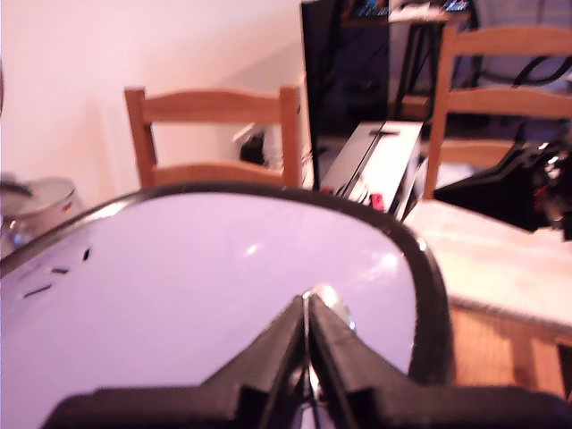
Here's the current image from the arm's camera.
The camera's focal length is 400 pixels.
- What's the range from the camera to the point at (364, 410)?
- I'd estimate 0.062 m.
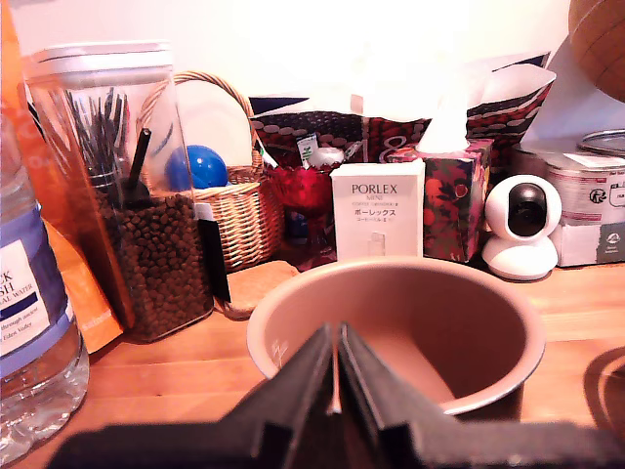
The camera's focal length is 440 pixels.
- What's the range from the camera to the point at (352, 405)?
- I'd estimate 0.098 m.
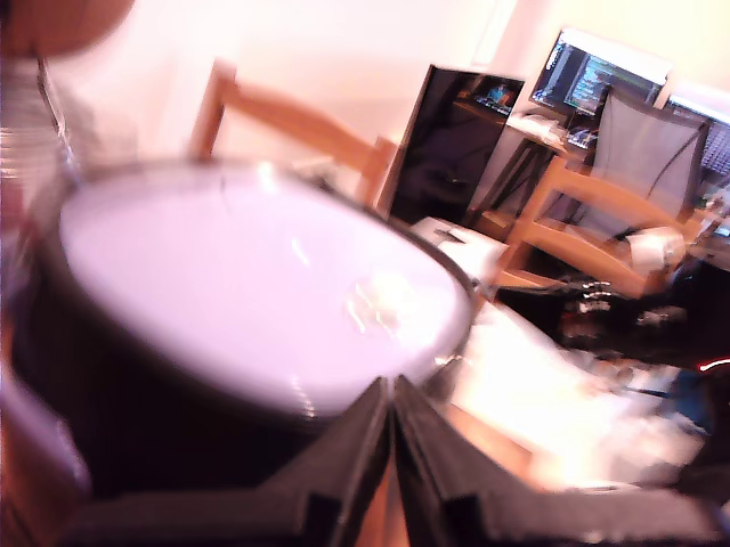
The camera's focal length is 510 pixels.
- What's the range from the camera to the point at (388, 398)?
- I'd estimate 0.117 m.
